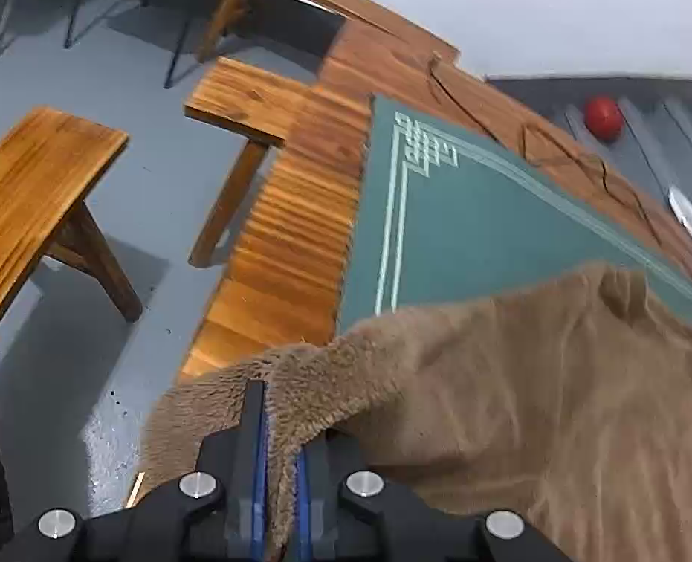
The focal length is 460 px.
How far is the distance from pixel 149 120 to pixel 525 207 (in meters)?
1.277

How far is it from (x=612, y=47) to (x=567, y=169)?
1586mm

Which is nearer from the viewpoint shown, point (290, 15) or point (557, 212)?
point (557, 212)

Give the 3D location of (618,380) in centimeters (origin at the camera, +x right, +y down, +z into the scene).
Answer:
(24.5, 8.7, 34.8)

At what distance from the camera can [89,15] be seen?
5.049 feet

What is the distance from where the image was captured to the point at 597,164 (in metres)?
0.658

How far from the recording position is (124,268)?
1.038 meters

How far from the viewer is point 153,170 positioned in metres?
1.233

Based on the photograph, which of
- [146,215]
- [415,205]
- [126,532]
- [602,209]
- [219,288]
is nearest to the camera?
[126,532]

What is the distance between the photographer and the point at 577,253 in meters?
0.472

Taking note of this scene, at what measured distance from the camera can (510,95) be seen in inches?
74.06

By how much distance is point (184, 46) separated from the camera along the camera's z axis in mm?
1608

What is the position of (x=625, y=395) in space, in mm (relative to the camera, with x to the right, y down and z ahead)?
(254, 100, 345)

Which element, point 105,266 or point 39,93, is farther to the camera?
point 39,93

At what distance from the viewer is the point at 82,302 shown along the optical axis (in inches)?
37.27

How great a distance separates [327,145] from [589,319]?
277 millimetres

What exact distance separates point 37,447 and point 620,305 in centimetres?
102.1

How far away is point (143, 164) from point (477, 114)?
103.3 centimetres

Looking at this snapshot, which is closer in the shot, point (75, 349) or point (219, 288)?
point (219, 288)

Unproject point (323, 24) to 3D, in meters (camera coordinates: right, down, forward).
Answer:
(-0.064, -1.100, 1.741)

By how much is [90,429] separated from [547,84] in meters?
2.133

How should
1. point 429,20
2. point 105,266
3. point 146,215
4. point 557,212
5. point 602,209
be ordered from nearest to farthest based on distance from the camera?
point 557,212, point 602,209, point 105,266, point 146,215, point 429,20

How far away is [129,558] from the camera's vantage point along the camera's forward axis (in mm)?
55
